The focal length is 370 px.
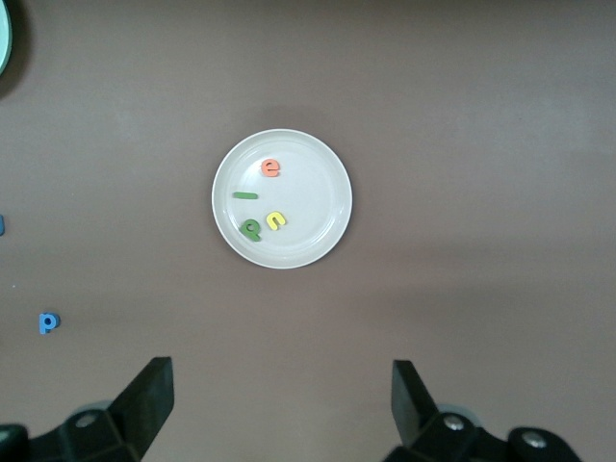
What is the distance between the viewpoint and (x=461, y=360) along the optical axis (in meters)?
0.595

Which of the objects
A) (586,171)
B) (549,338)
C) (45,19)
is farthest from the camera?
(549,338)

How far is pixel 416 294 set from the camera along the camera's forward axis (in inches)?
22.71

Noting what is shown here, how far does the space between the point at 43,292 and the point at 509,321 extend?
73.0 centimetres

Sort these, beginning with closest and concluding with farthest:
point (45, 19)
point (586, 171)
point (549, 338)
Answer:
1. point (45, 19)
2. point (586, 171)
3. point (549, 338)

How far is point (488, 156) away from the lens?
1.788 ft

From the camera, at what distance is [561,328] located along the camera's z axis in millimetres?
587

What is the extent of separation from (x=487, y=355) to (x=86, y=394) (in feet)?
2.141

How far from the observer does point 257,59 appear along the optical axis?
0.519 m

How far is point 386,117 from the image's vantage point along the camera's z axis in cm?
53.4

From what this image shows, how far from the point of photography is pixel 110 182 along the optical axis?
544mm

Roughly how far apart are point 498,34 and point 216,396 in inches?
27.22

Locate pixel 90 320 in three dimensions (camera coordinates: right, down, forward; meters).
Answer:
(-0.344, 0.139, 0.579)

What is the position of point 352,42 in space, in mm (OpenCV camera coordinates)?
(59, -265, 517)

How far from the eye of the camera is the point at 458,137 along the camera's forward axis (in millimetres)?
540

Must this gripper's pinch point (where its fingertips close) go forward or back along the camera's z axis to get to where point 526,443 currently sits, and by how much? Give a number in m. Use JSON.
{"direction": "back", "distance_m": 0.069}

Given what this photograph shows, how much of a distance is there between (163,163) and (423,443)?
0.531 meters

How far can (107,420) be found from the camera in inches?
4.30

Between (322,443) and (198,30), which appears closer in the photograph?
(198,30)

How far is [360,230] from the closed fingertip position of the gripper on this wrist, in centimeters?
41.1

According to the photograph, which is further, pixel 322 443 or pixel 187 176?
pixel 322 443

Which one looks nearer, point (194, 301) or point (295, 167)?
point (295, 167)

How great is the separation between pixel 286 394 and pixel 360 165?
382 millimetres

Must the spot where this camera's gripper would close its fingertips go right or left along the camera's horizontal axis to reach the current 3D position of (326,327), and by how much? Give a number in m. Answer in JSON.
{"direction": "right", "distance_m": 0.036}

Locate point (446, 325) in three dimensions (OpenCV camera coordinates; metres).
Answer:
(0.214, 0.147, 0.585)

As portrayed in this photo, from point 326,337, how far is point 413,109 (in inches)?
14.47

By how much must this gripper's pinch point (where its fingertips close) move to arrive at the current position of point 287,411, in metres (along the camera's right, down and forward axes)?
(-0.027, 0.233, 0.443)
